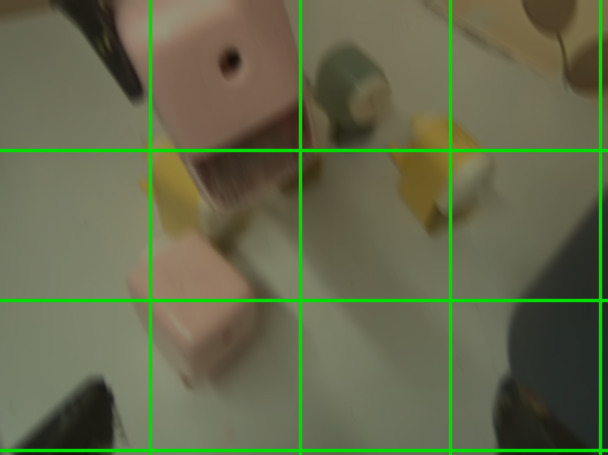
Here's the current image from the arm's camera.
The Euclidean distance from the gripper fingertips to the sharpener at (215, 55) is 0.10 m.
